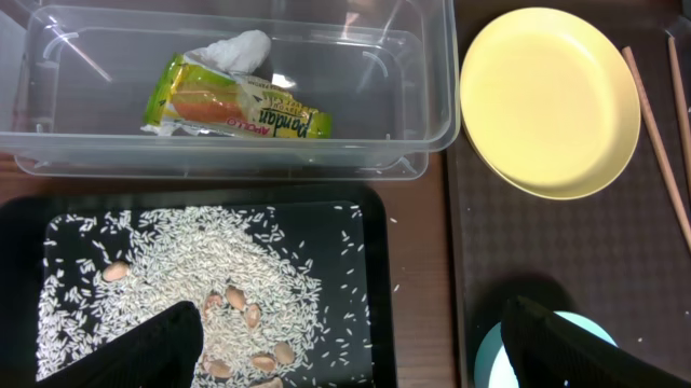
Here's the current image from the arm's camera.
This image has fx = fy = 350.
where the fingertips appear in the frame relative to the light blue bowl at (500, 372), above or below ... Above
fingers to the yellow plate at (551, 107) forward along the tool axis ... 27.6 cm
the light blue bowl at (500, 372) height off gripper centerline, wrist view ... Down 18.8 cm
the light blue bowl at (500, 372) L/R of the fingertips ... Right
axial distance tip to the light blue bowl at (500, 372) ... 12.4 cm
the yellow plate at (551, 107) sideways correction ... Right 20.0 cm
